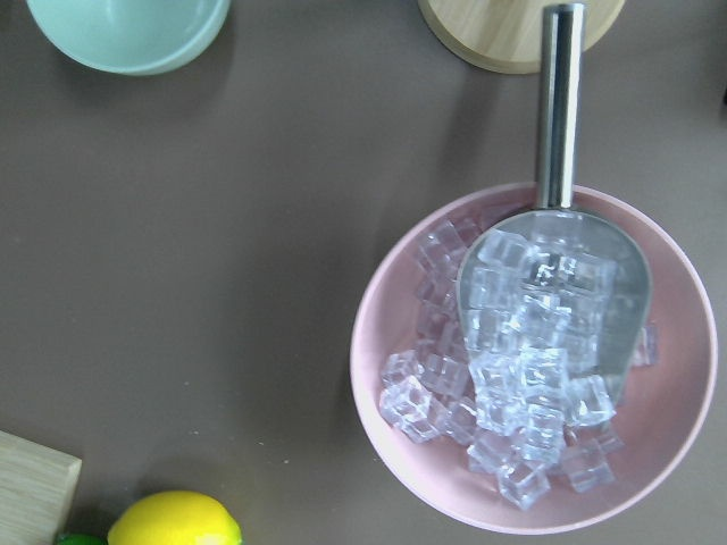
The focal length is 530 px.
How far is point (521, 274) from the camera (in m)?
0.298
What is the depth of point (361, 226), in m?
0.390
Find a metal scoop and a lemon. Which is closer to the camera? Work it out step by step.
Metal scoop: pixel (625, 300), depth ~ 29.1 cm
Lemon: pixel (177, 517), depth ~ 36.4 cm
Comparison: 29.1 < 36.4
Closer: metal scoop
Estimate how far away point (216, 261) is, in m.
0.398
